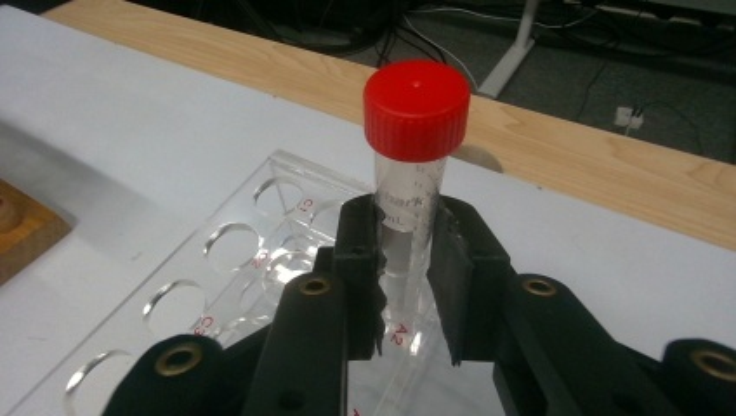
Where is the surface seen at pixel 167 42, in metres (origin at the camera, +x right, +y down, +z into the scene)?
(-0.214, -0.177, 0.402)

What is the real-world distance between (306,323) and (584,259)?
177 mm

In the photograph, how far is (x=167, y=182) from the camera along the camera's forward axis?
0.785ft

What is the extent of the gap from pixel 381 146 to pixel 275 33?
4.979ft

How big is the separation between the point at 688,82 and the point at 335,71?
4.954 feet

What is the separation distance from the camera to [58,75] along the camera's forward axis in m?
0.330

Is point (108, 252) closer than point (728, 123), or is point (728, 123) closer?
point (108, 252)

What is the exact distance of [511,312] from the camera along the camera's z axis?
69 millimetres

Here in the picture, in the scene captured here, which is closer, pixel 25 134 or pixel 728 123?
pixel 25 134

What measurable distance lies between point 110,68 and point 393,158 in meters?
0.375

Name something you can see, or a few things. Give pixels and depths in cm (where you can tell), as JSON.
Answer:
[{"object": "red cap", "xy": [417, 113], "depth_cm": 5.5}, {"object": "clear plastic rack", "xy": [216, 286]}]

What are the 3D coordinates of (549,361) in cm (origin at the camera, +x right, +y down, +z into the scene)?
(2.6, 2.2, 5.3)

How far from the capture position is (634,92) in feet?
4.179

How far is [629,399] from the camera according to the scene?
47 mm

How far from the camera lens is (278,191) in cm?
13.6

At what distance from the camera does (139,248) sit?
208mm

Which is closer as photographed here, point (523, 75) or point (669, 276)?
point (669, 276)

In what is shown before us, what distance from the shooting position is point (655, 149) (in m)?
0.264
